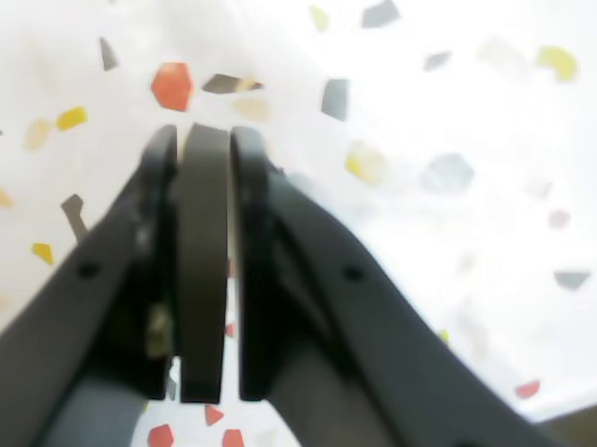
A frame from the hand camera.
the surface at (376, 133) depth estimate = 182 mm.
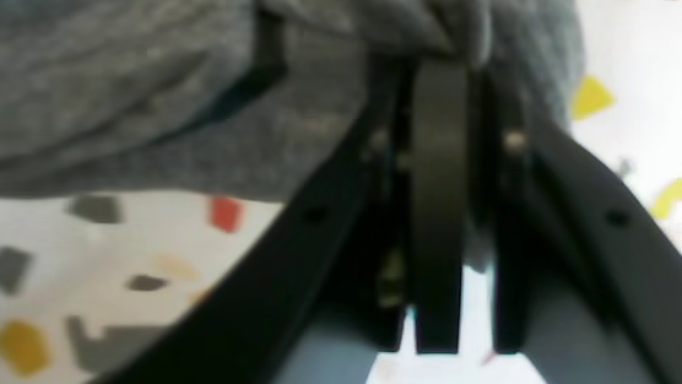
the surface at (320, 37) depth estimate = 124 mm.
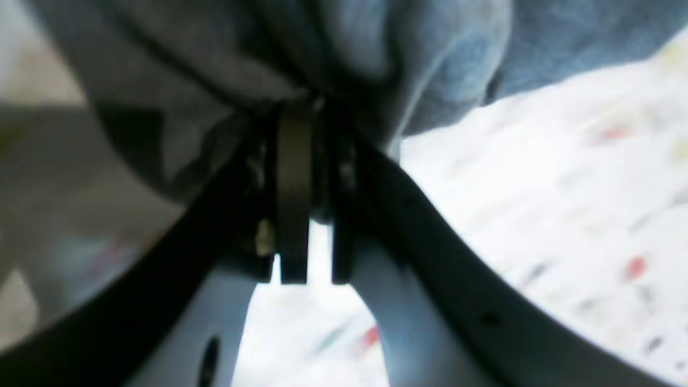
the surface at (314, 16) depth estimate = 101 mm.
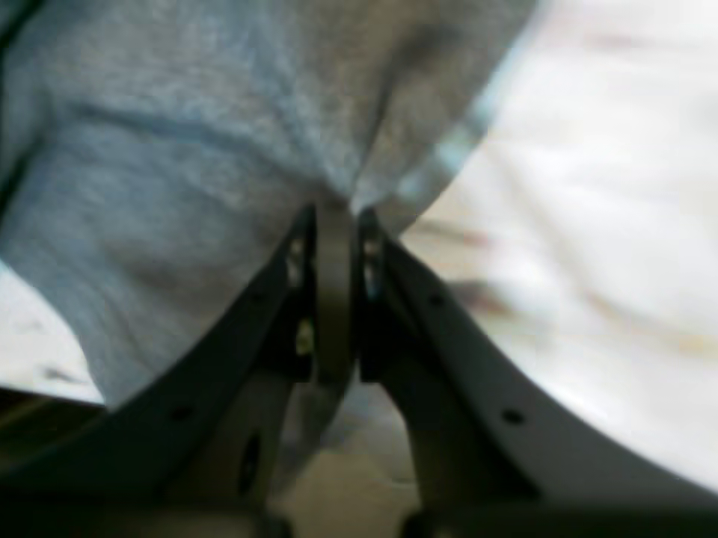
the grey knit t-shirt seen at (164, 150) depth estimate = 128 mm.
